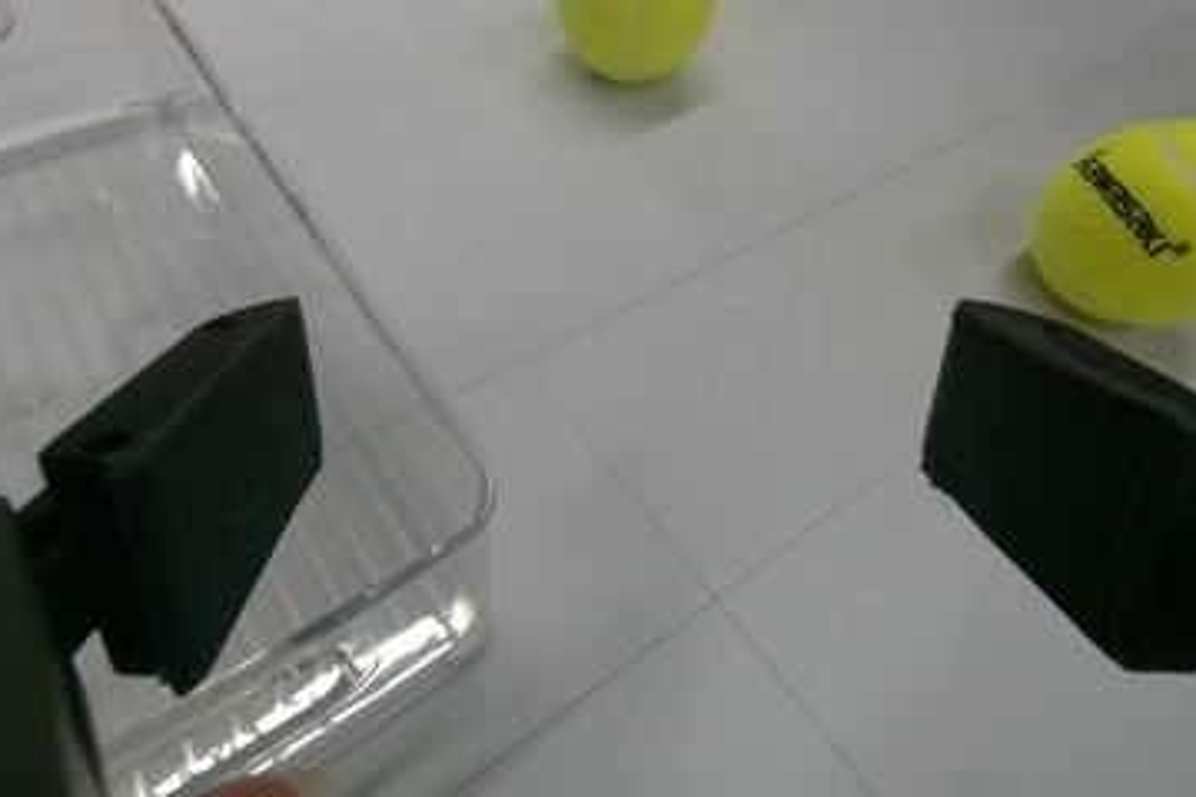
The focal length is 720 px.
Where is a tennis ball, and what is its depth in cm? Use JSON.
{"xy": [1157, 237], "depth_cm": 21.4}
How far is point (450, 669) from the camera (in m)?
0.172
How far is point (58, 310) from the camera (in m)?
0.222
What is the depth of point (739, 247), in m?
0.264
